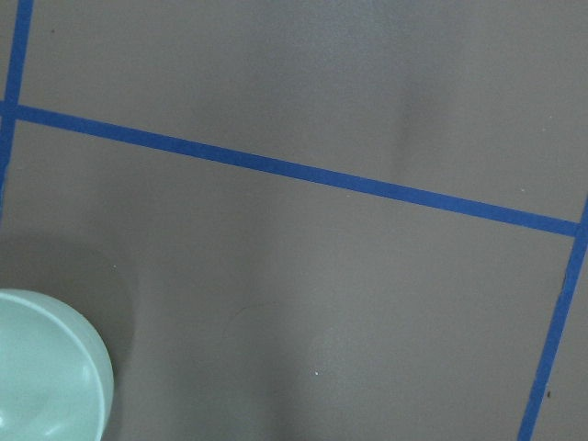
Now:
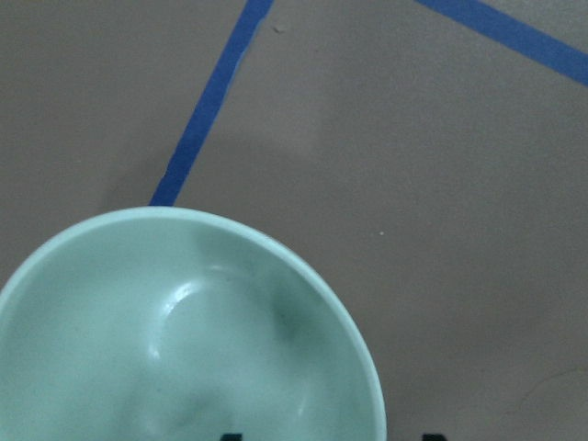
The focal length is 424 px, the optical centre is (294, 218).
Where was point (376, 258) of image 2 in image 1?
[113, 278]
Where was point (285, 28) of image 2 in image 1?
[19, 169]
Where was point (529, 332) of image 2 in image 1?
[206, 292]
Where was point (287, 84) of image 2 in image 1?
[31, 199]
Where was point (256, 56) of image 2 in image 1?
[9, 188]
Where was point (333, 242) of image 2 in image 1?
[86, 276]
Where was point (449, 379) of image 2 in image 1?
[176, 331]
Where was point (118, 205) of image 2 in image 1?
out of view
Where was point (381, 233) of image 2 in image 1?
[110, 264]
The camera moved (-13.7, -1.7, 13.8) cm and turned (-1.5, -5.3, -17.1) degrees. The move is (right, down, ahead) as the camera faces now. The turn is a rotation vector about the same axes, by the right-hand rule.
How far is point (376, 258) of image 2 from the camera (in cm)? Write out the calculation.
Match in image 1: (113, 278)
Lens distortion: small
With the camera's turn undone = (113, 278) rotated by (1.5, 5.3, 17.1) degrees = (150, 217)
Disparity in x = 150 - 376 = -226 px
Pixels from centre = 150 - 294 = -144 px
Depth = (focal length × move right - pixels from centre × move ahead) / disparity = (424 × (-13.7) - (-144) × 13.8) / (-226) = (-5808.8 - (-1987.2)) / (-226) = -3821.6 / (-226) = 16.9 cm
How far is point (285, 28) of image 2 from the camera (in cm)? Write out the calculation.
Match in image 1: (19, 169)
Lens distortion: small
With the camera's turn undone = (19, 169) rotated by (1.5, 5.3, 17.1) degrees = (96, 91)
Disparity in x = 96 - 285 = -189 px
Pixels from centre = 96 - 294 = -198 px
Depth = (focal length × move right - pixels from centre × move ahead) / disparity = (424 × (-13.7) - (-198) × 13.8) / (-189) = (-5808.8 - (-2732.4)) / (-189) = -3076.4 / (-189) = 16.3 cm
